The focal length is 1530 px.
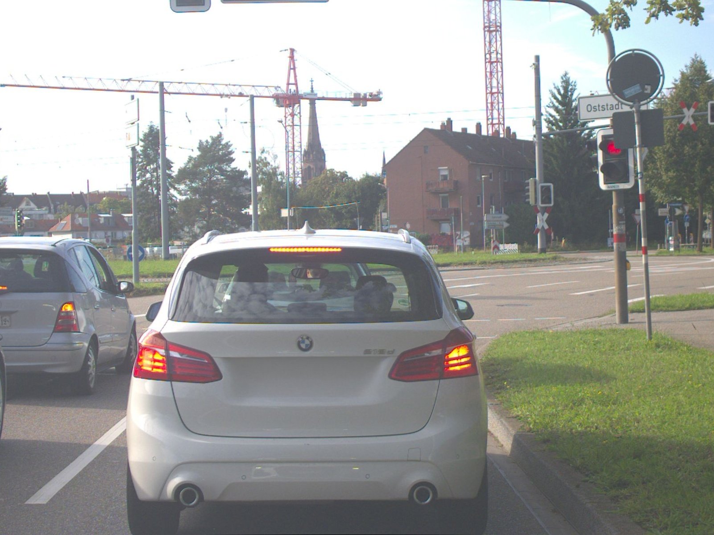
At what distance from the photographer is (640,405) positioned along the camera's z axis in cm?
1208

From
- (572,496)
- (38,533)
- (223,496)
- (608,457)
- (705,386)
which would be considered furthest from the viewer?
(705,386)

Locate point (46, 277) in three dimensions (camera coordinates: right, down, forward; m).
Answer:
(-3.02, 0.10, 14.83)

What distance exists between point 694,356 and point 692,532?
9.82 meters

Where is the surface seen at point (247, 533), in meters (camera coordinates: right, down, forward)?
(-0.55, 1.33, 7.65)

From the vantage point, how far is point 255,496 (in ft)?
22.7

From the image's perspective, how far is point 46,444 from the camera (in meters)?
11.6

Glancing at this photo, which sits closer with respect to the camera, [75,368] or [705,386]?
[705,386]

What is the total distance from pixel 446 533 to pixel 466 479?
0.28 m

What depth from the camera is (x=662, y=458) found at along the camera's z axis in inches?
356

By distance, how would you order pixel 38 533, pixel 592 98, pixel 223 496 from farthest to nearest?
pixel 592 98 > pixel 38 533 > pixel 223 496

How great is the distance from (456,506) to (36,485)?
3505 mm

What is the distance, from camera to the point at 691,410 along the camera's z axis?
38.1 ft

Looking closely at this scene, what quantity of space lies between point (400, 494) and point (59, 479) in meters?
3.49

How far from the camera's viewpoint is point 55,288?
575 inches

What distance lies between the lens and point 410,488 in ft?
22.7

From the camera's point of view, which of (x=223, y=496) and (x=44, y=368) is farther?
(x=44, y=368)

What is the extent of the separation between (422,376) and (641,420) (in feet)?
14.6

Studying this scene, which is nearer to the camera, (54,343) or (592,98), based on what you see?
(54,343)

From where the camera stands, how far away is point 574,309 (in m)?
30.0

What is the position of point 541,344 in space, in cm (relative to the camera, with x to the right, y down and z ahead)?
(223, 93, 1853)

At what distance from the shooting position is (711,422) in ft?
35.1

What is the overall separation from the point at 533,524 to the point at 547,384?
17.7 feet
